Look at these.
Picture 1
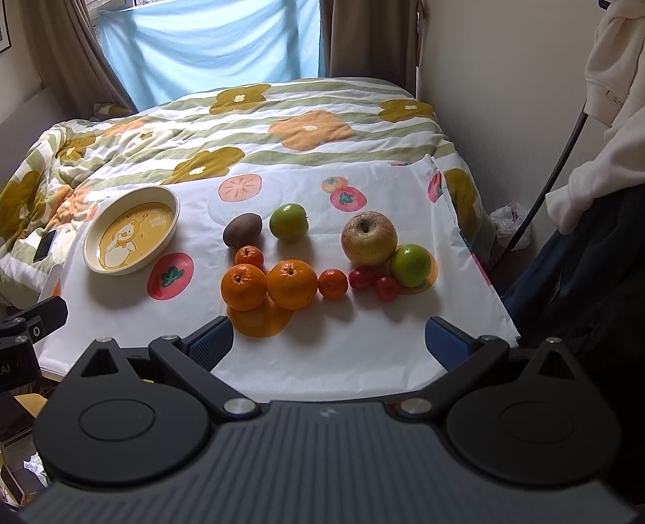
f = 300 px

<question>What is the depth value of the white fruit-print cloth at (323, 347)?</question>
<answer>Approx. 13.1 inches.</answer>
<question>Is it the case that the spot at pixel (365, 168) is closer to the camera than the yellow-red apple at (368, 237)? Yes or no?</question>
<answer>No.</answer>
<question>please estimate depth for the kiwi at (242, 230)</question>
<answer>Approx. 16.1 inches.</answer>
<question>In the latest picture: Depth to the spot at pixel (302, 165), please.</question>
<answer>Approx. 34.1 inches.</answer>
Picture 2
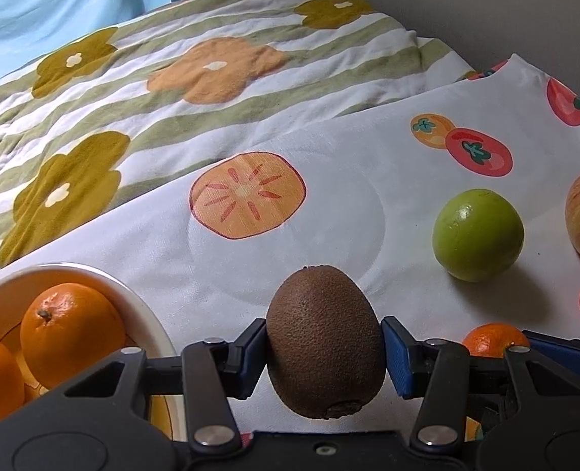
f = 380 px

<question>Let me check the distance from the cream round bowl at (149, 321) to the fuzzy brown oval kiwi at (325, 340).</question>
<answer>Approx. 3.7 inches.</answer>
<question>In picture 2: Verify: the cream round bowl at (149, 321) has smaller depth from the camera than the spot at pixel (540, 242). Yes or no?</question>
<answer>Yes.</answer>
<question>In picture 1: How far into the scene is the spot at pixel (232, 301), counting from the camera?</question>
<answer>Approx. 13.5 inches.</answer>
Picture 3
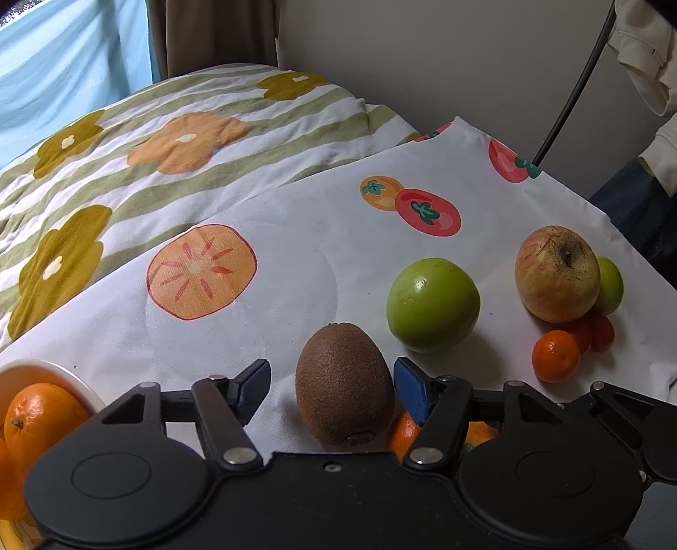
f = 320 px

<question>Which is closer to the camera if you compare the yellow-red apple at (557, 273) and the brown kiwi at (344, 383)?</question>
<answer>The brown kiwi.</answer>
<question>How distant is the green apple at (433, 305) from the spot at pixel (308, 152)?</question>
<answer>Approx. 20.7 inches.</answer>
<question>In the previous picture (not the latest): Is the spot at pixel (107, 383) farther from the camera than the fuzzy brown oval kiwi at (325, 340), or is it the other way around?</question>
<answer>The fuzzy brown oval kiwi at (325, 340).</answer>
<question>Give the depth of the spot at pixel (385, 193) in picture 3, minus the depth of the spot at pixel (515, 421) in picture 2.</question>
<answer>8.5 inches.</answer>
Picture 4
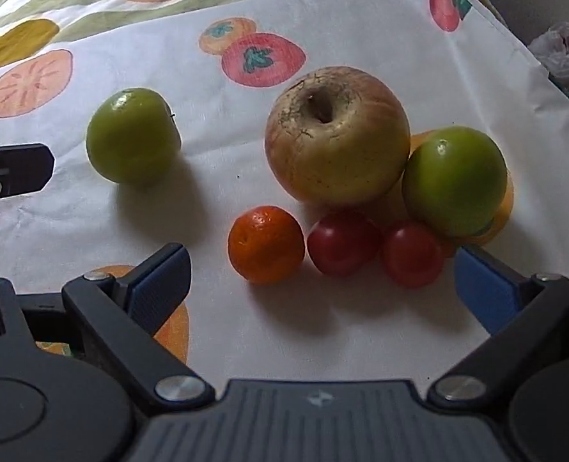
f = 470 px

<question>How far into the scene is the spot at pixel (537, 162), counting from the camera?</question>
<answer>Approx. 8.8 inches.</answer>
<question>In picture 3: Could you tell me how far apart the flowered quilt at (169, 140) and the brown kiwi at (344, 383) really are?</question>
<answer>Approx. 28.6 inches.</answer>
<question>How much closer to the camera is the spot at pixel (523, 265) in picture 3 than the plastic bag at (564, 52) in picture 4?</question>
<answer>19.0 inches.</answer>
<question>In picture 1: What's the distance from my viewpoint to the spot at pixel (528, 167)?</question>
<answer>Approx. 29.8 inches.</answer>
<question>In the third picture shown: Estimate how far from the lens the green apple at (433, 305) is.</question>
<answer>Approx. 6.4 inches.</answer>
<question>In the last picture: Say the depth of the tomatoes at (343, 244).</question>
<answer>Approx. 8.6 inches.</answer>
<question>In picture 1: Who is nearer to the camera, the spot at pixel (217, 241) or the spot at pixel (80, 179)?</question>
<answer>The spot at pixel (217, 241).</answer>
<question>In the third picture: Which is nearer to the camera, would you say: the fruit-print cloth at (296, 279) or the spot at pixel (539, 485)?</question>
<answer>The spot at pixel (539, 485).</answer>
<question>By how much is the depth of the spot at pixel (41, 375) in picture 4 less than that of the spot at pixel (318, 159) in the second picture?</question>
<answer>8.9 inches.</answer>
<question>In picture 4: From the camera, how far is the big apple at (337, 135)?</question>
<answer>Approx. 8.2 inches.</answer>
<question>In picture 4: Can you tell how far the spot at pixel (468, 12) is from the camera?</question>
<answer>Approx. 11.3 inches.</answer>
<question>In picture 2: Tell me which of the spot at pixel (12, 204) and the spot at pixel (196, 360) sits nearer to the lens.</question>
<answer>The spot at pixel (196, 360).</answer>
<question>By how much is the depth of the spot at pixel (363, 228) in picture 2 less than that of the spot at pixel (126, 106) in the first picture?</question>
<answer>45.4 inches.</answer>
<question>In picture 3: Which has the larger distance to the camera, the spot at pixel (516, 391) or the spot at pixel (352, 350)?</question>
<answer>The spot at pixel (352, 350).</answer>
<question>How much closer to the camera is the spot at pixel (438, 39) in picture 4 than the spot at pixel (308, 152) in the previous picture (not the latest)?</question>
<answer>10.6 inches.</answer>
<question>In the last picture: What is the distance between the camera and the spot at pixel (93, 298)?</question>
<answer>Approx. 3.4 inches.</answer>
